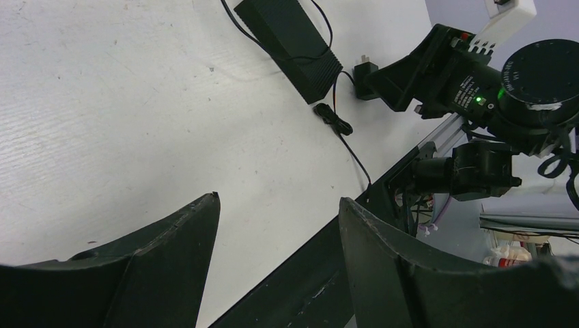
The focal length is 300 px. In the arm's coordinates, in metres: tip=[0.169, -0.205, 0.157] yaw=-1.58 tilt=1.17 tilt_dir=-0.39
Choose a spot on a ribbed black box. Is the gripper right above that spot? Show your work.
Ribbed black box: pixel (276, 20)
Spot straight below the gripper: (171, 202)
Error right in the image ≈ 0.088 m
Error up in the image ≈ 0.198 m
Image right, in the arm's axes = (cos(yaw), sin(yaw)) = (cos(-1.58), sin(-1.58)) = (-0.009, -1.000)
Image up, in the arm's axes = (-sin(yaw), cos(yaw)) = (1.000, -0.009)
Move = error right × image right + error up × image up = 0.088 × (-0.009, -1.000) + 0.198 × (1.000, -0.009) = (0.197, -0.090) m
Goal = tip + move = (0.169, -0.205) + (0.197, -0.090) = (0.366, -0.295) m
Distance to move = √(0.197² + (-0.090)²) = 0.217 m
Lined up (within 0.02 m)? 0.217 ≥ 0.02, so no
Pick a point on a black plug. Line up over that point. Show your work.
Black plug: pixel (364, 66)
Spot straight below the gripper: (171, 202)
Error right in the image ≈ 0.256 m
Error up in the image ≈ 0.201 m
Image right, in the arm's axes = (cos(yaw), sin(yaw)) = (cos(-1.58), sin(-1.58)) = (-0.009, -1.000)
Image up, in the arm's axes = (-sin(yaw), cos(yaw)) = (1.000, -0.009)
Move = error right × image right + error up × image up = 0.256 × (-0.009, -1.000) + 0.201 × (1.000, -0.009) = (0.199, -0.258) m
Goal = tip + move = (0.169, -0.205) + (0.199, -0.258) = (0.368, -0.463) m
Distance to move = √(0.199² + (-0.258)²) = 0.326 m
Lined up before moving (within 0.02 m)? 0.326 ≥ 0.02, so no
